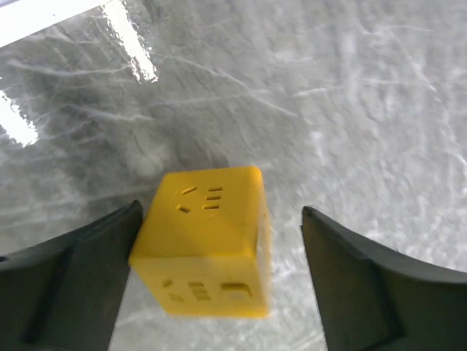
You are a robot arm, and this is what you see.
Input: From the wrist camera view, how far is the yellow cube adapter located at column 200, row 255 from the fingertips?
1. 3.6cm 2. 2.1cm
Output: 1
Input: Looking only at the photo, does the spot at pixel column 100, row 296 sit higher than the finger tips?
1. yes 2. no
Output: 2
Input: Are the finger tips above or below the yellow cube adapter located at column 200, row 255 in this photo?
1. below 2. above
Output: 2
